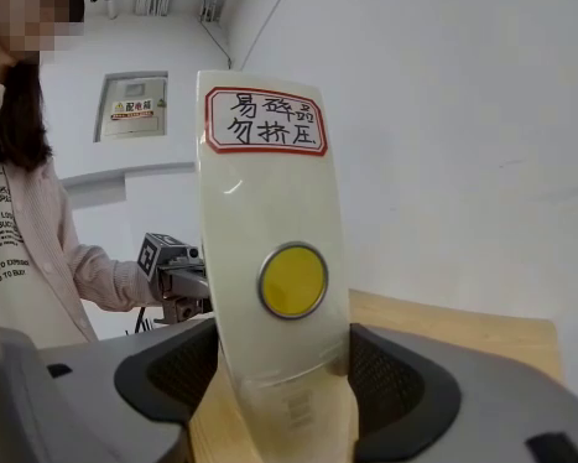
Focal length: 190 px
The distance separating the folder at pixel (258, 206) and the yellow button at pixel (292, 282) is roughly 4.1 cm.
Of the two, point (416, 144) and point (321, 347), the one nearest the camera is point (321, 347).
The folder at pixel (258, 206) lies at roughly 9.1 cm from the camera.
